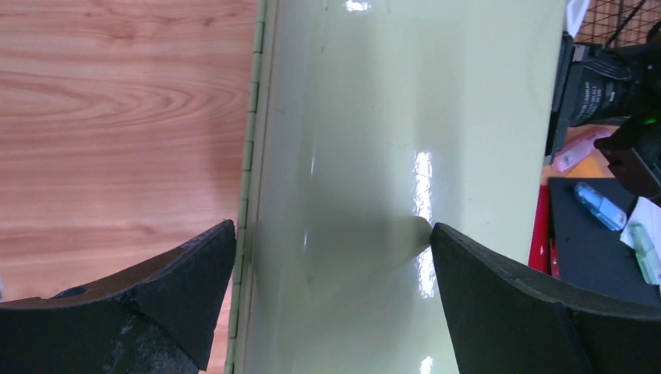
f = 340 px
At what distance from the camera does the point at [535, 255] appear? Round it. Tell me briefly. Roughly 39 centimeters from the viewpoint.
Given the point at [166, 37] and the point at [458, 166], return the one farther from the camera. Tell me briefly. Probably the point at [166, 37].
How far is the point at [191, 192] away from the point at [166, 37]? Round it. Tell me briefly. Somewhere around 13 centimeters.
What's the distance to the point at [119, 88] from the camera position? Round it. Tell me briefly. It's roughly 28 centimeters from the lens.
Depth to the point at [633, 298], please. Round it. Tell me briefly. It's roughly 42 centimeters from the lens.
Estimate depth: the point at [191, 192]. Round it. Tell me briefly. 30 centimeters, roughly.
